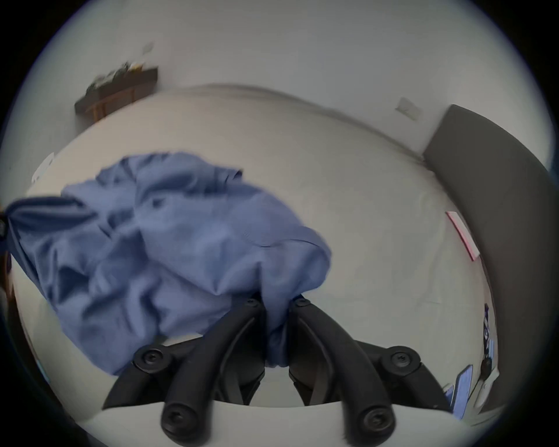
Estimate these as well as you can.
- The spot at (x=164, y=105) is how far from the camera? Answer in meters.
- 0.530 meters
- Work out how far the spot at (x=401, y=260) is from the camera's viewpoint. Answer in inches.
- 9.1 inches
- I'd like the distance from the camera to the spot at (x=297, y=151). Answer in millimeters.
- 372 millimeters
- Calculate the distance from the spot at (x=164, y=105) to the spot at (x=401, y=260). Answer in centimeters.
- 103.9 centimeters
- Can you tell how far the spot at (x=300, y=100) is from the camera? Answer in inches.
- 34.4 inches
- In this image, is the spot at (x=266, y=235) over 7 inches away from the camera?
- no
